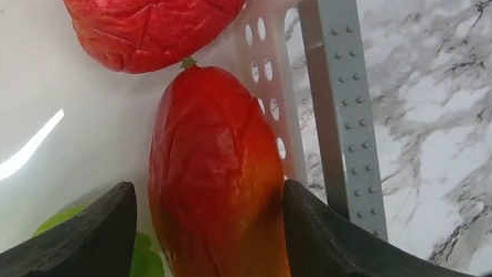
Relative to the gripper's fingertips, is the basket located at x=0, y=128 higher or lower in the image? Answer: higher
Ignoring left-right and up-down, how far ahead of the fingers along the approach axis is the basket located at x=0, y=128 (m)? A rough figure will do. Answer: 0.04
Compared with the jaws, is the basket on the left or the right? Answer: left
